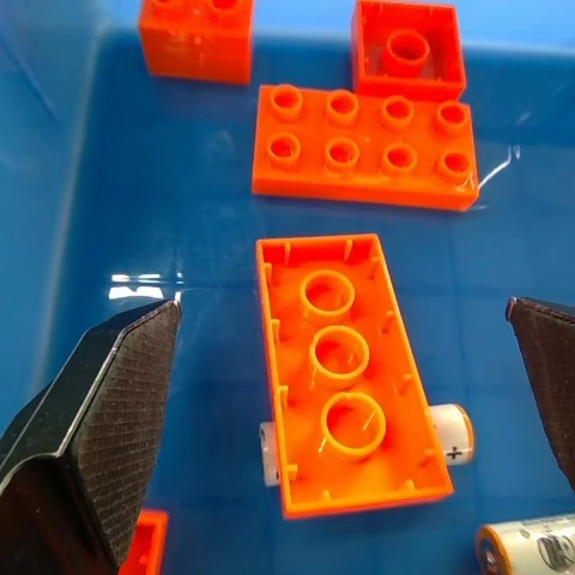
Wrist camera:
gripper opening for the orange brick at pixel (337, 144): 3.4 centimetres
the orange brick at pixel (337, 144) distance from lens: 14.0 centimetres
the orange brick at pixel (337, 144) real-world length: 6.7 centimetres
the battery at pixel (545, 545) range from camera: 10.4 centimetres
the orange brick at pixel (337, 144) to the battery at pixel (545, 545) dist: 11.5 centimetres
